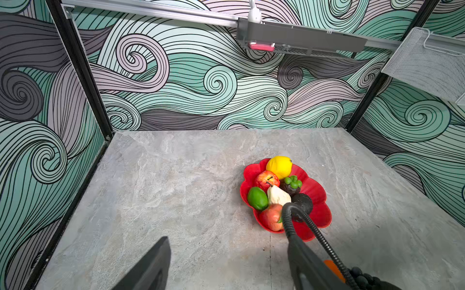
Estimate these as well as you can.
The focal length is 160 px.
Q1. The green-topped fruit at pixel [291, 185] — how far ahead of the fingertips along the approach axis in mm?
A1. Approx. 318 millimetres.

Q2. How should I move, left or right, to get my gripper in line with the green-topped fruit at pixel [291, 185]?
A2. Right.

